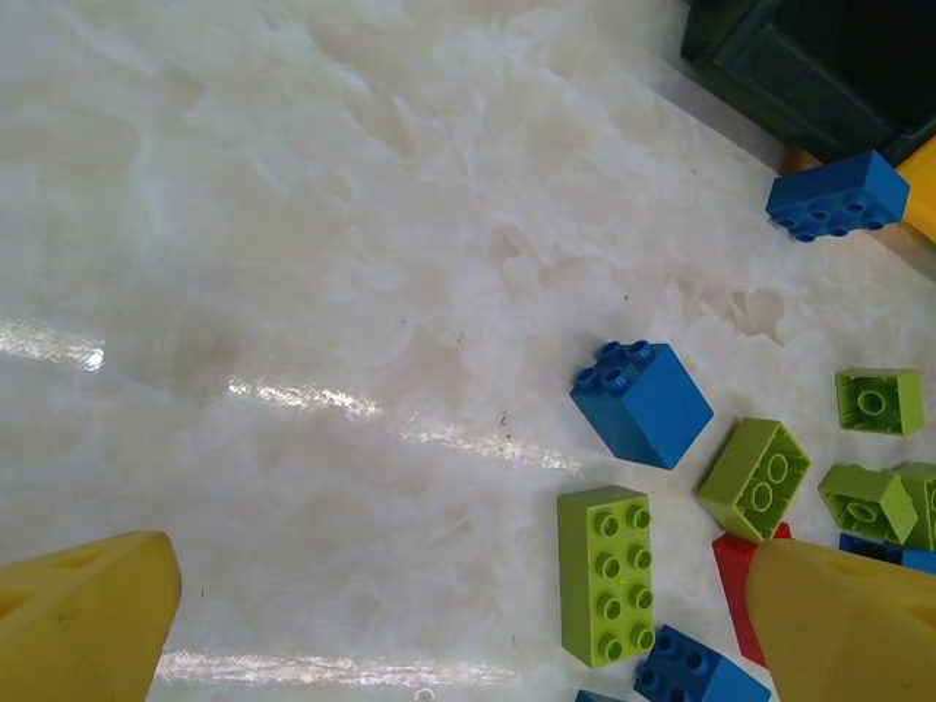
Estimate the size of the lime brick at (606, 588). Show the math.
True size ≈ 6.6 cm
Endpoints: (602, 487), (609, 663)
Apparent size = √((609 − 602)² + (663 − 487)²) = 176 px
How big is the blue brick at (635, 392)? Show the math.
True size ≈ 5.3 cm
Endpoints: (601, 347), (682, 454)
Apparent size = √((682 − 601)² + (454 − 347)²) = 134 px
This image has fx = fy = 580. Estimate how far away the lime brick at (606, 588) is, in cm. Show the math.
Depth = focal length × true size / apparent size = 580 × 6.6 / 176 = 21.8 cm
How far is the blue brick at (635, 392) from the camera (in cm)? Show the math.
Depth = focal length × true size / apparent size = 580 × 5.3 / 134 = 22.9 cm
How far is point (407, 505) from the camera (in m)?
0.207
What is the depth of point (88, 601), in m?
0.073
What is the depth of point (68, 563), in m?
0.079
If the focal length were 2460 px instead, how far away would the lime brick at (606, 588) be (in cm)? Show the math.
Depth = focal length × true size / apparent size = 2460 × 6.6 / 176 = 92.2 cm
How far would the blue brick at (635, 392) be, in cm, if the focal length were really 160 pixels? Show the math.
Depth = focal length × true size / apparent size = 160 × 5.3 / 134 = 6.3 cm
